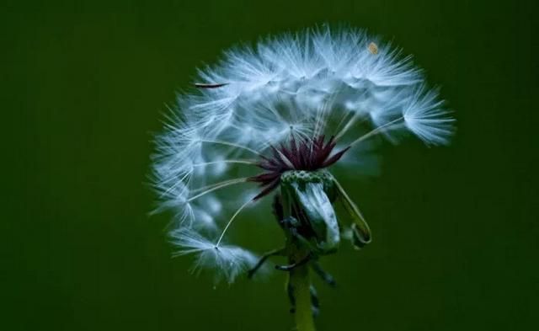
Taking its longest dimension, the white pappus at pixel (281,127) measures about thirty-seven millimetres.
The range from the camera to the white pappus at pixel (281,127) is one hundred seventy-eight millimetres.
